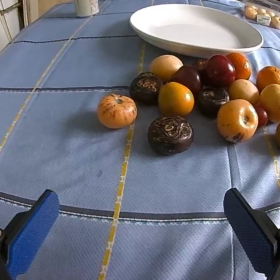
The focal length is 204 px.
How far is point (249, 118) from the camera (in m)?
0.182
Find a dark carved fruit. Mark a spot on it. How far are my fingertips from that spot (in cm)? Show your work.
Where the fingertips would meet: pixel (142, 186), depth ≈ 13.1 cm
Dark carved fruit: pixel (170, 135), depth ≈ 18.3 cm
Forward = object depth - fingertip depth = 18.3 - 13.1 = 5.2 cm
Right of the fingertips ≈ 2.6 cm
Down from the fingertips ≈ -3.3 cm
Distance = sqrt(forward^2 + right^2 + down^2) = sqrt(5.2^2 + 2.6^2 + (-3.3)^2) = 6.7 cm
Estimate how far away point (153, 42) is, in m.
0.289
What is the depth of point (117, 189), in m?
0.173
